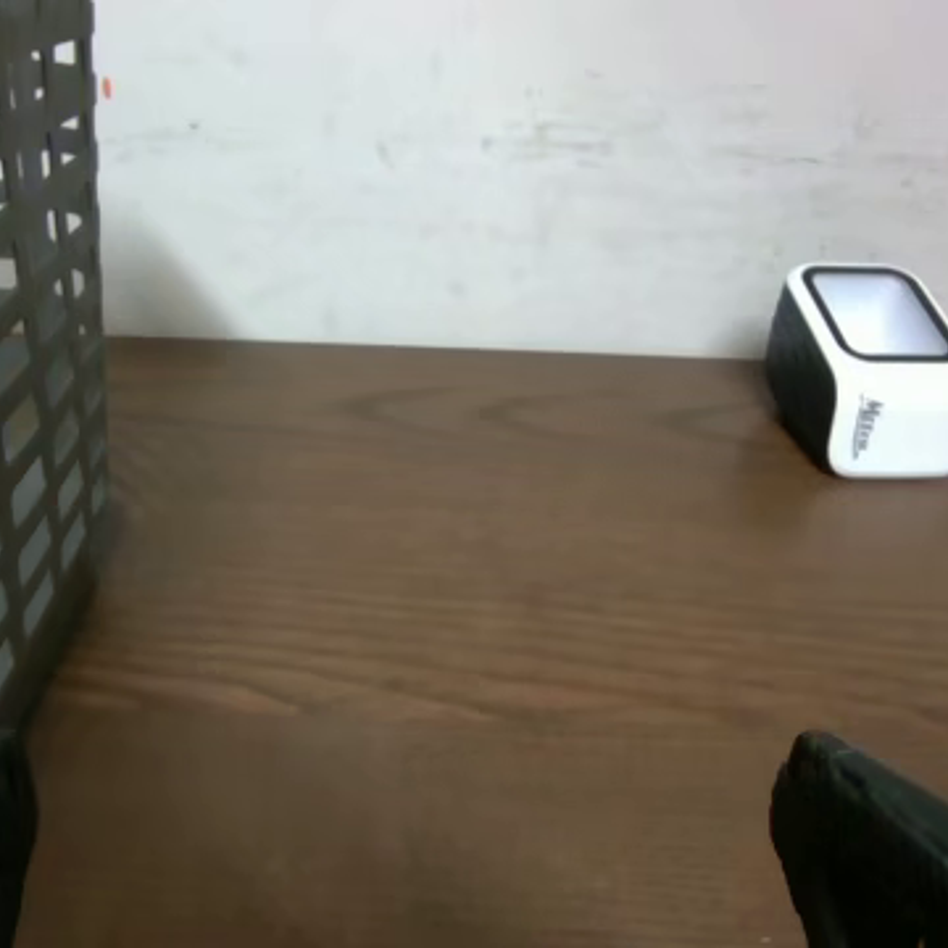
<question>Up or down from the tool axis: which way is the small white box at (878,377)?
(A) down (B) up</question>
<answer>A</answer>
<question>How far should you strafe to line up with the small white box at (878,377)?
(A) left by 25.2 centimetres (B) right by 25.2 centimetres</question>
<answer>B</answer>
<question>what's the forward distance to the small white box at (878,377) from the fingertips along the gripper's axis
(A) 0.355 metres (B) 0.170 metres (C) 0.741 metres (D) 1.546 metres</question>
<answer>A</answer>
